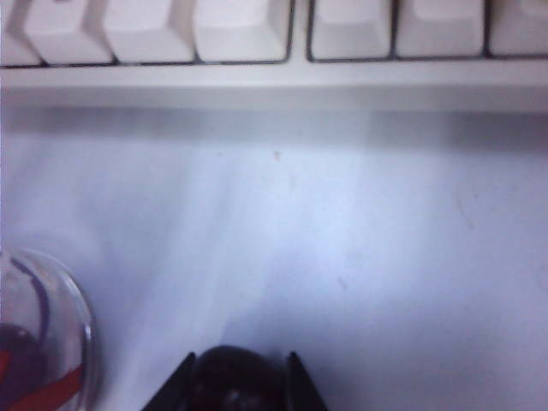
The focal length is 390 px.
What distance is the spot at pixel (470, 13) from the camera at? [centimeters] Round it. 8 centimeters.
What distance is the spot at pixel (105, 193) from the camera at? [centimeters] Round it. 13 centimeters.
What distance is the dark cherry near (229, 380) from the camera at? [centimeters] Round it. 9 centimeters.
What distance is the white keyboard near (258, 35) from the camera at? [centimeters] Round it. 9 centimeters.
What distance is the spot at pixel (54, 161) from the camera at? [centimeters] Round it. 14 centimeters.
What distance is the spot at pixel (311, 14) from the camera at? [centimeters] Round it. 9 centimeters.
